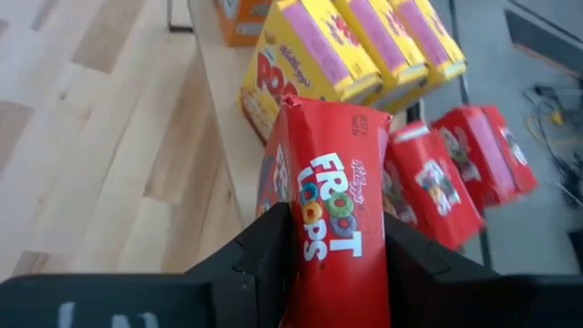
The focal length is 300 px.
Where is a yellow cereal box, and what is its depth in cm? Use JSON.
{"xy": [312, 63], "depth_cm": 17.3}
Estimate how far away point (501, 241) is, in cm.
182.9
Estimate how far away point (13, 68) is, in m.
0.337
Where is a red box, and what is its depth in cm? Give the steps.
Location: (488, 158)
Endpoints: (459, 107), (511, 200)
Span in pixels = sqrt((511 - 459)**2 + (200 - 107)**2) = 107 px
Real span ~ 7.0 cm
Distance from the camera = focal length * real span / span in pixels = 300 * 7.0 / 107 = 19.6 cm
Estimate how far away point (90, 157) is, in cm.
34.2
